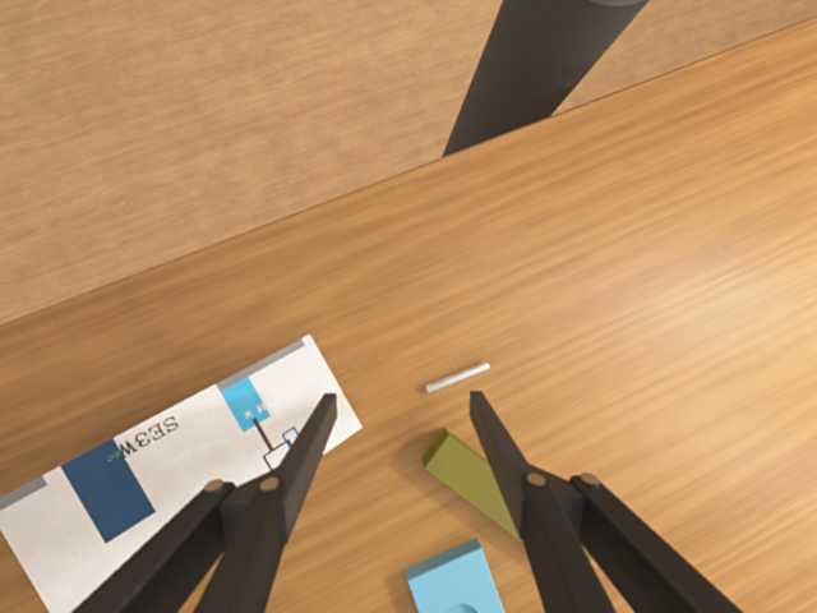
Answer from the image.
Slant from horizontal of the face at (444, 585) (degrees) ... 0
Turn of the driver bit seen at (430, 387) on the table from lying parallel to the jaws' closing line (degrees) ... 20
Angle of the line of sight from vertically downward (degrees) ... 6
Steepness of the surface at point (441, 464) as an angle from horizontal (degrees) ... 0
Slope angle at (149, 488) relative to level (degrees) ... 17
